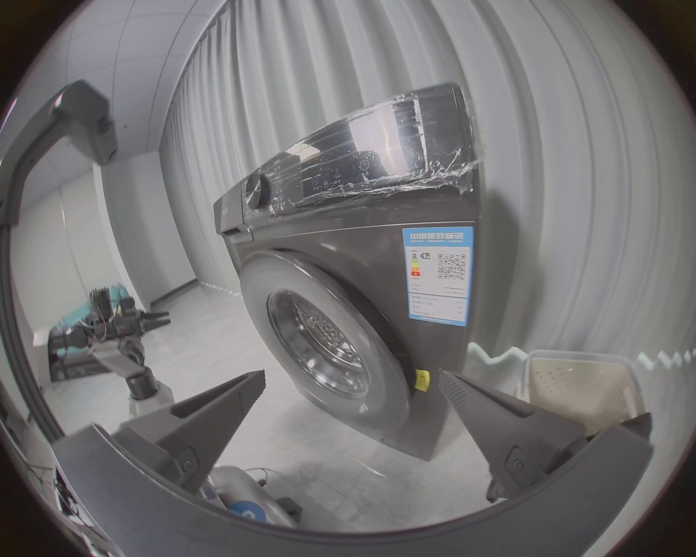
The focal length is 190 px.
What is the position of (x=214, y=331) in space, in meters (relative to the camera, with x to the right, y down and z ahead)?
(-1.190, 0.470, 1.428)

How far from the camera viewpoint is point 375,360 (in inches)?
9.32

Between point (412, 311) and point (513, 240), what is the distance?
563 millimetres

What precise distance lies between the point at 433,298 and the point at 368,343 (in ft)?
0.31

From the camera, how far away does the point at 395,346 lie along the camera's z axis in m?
0.24

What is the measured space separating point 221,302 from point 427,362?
239.2cm

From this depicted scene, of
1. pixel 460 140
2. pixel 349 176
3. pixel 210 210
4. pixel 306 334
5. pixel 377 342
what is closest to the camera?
pixel 460 140

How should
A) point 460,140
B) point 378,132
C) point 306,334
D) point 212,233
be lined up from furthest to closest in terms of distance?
point 212,233, point 306,334, point 378,132, point 460,140

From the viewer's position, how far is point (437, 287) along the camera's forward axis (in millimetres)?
183

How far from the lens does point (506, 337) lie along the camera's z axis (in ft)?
2.06

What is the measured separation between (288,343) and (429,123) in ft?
1.83

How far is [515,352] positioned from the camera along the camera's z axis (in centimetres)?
67.6

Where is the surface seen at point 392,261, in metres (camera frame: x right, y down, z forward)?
(0.047, -0.019, 0.201)

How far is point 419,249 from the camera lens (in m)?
0.18

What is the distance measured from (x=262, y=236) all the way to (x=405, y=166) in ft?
0.93

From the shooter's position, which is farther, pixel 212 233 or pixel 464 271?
pixel 212 233

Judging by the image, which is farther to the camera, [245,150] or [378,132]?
[245,150]

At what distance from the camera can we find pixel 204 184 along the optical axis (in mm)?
1444

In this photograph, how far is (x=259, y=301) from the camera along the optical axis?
43.4 centimetres

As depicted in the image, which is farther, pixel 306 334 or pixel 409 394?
pixel 306 334

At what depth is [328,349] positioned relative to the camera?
552mm

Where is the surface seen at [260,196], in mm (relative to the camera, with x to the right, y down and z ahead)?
(-135, -126, 258)

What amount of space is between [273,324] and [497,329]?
832 millimetres
